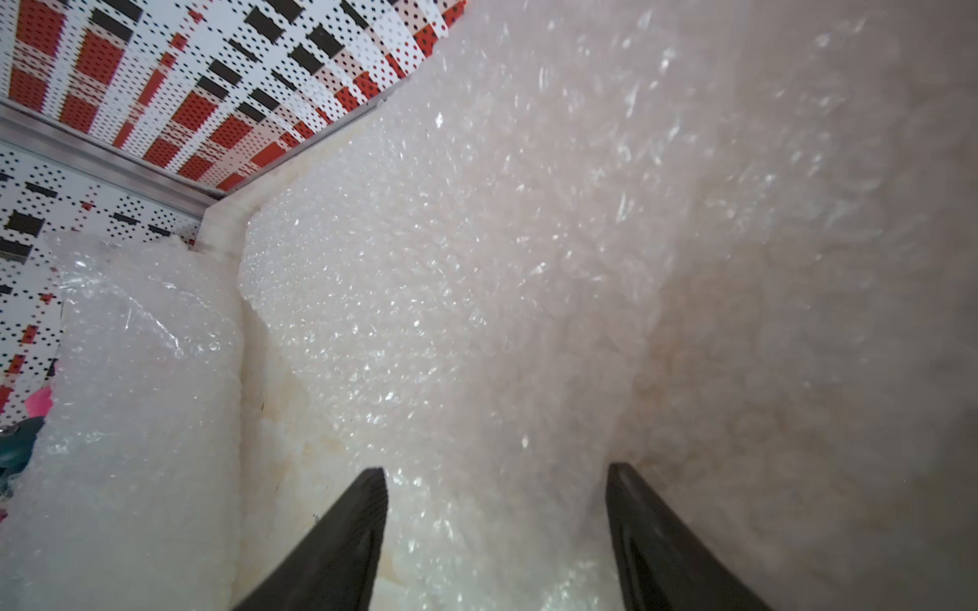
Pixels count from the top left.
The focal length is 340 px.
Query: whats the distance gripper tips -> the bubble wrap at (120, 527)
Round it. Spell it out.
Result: Eight inches.
